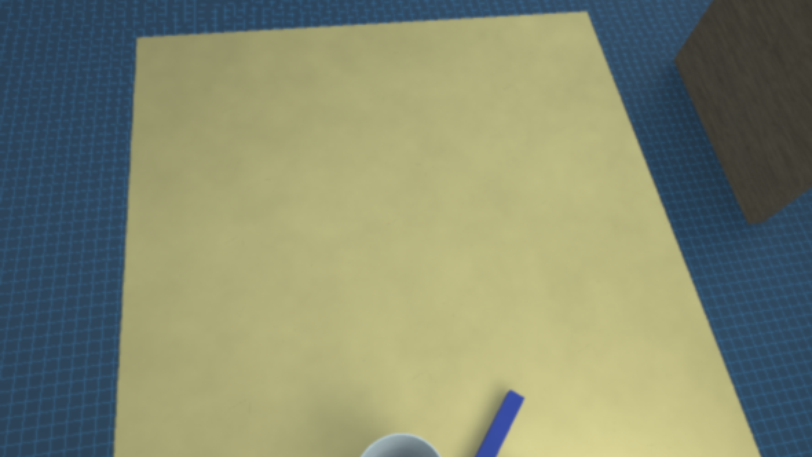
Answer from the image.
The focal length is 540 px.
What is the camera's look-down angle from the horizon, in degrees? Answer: Approximately 63°.
